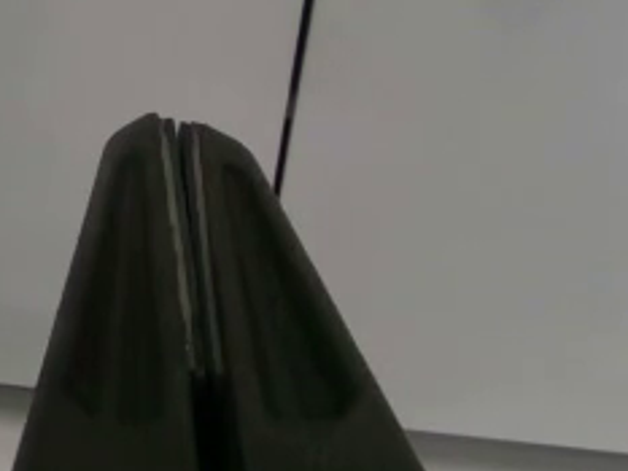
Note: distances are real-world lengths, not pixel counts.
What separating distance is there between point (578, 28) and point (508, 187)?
96 mm

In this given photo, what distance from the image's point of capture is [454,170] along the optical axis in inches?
16.21

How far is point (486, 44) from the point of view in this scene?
1.145 feet

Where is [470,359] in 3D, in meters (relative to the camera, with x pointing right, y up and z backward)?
(0.089, -0.073, -0.558)

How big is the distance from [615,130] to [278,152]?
138 mm

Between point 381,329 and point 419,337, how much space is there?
24 millimetres

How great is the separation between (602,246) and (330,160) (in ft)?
0.474

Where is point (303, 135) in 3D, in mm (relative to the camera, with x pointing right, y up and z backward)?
(-6, 44, -391)

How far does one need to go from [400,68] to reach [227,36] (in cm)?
7.0

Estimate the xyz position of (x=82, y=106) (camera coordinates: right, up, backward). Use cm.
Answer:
(-10.1, 5.7, -37.0)

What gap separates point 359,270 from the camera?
18.94 inches

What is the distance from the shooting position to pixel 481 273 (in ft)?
1.580

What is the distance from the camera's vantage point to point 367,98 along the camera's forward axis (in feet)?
1.221

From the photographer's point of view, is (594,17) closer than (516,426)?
Yes

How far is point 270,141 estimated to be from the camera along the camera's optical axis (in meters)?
0.394

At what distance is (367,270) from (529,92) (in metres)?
0.145

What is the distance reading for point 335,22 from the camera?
33.6cm

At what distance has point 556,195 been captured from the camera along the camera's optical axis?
42.7cm

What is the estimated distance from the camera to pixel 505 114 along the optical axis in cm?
38.2
